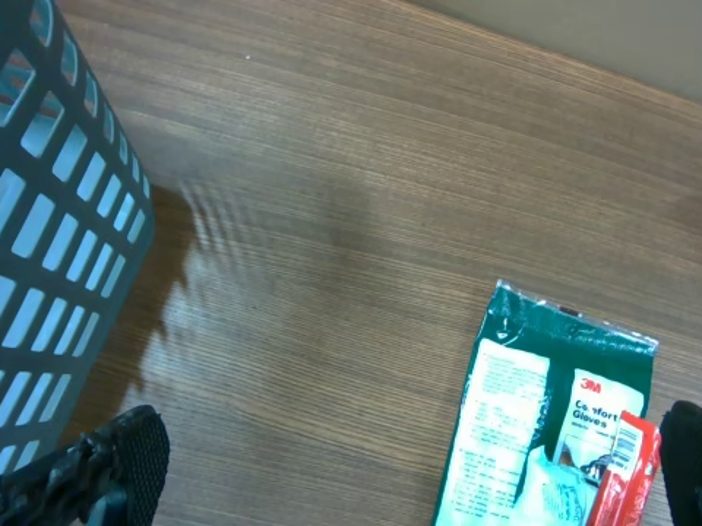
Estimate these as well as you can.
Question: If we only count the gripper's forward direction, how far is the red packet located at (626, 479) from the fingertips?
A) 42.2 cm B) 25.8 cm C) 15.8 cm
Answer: C) 15.8 cm

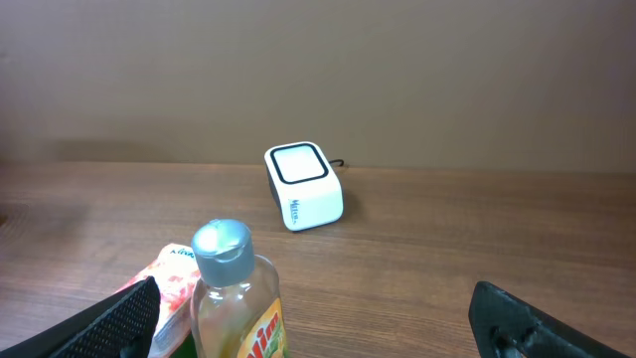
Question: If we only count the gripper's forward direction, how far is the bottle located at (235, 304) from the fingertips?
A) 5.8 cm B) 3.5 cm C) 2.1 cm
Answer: A) 5.8 cm

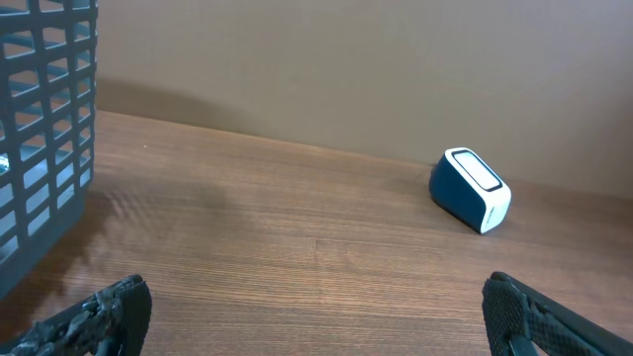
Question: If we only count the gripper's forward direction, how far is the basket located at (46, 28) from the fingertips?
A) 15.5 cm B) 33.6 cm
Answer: A) 15.5 cm

